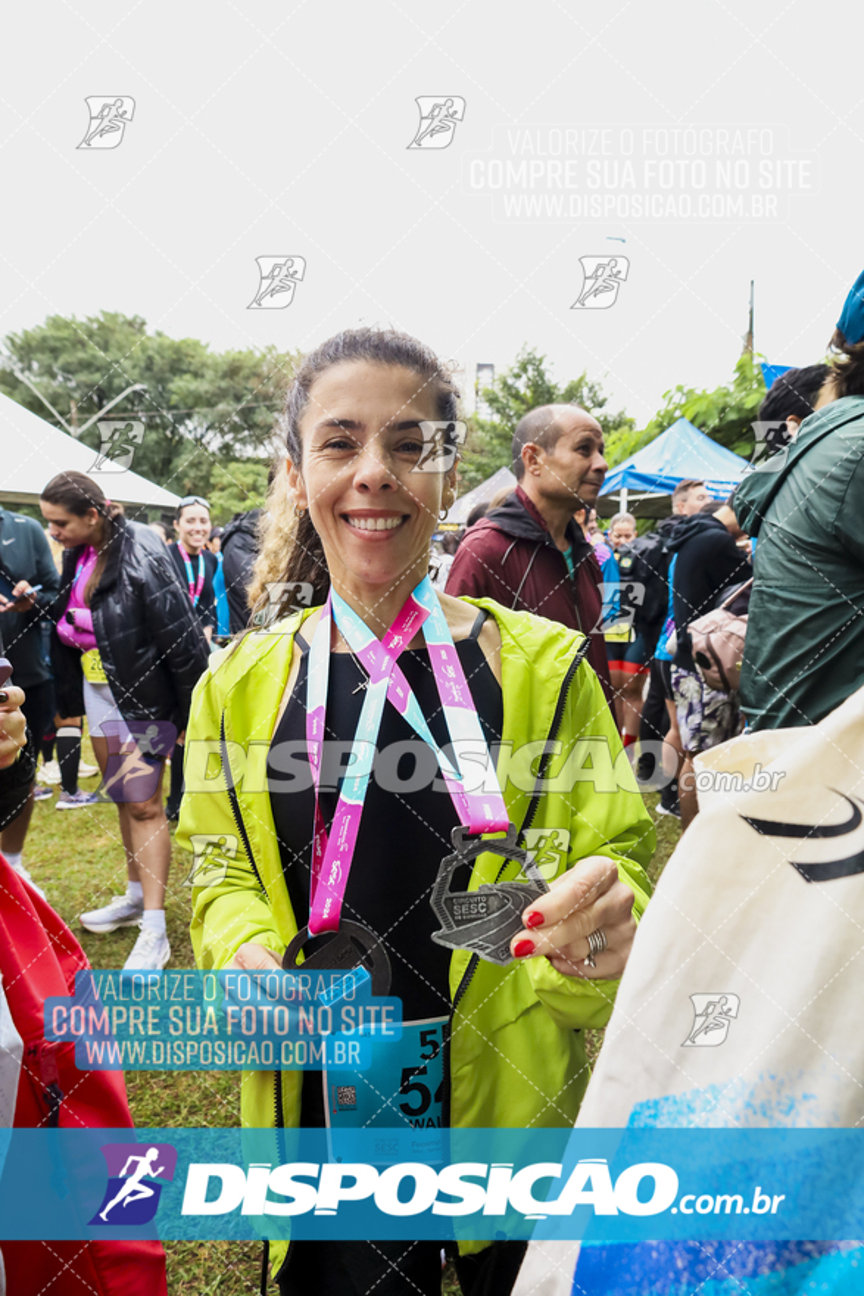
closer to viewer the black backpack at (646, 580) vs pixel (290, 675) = pixel (290, 675)
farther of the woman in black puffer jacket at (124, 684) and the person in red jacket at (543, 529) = woman in black puffer jacket
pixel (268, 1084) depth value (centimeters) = 107.7
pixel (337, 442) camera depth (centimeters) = 107.3
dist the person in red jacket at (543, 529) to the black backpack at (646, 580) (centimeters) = 184.2
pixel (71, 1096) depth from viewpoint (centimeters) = 102.4
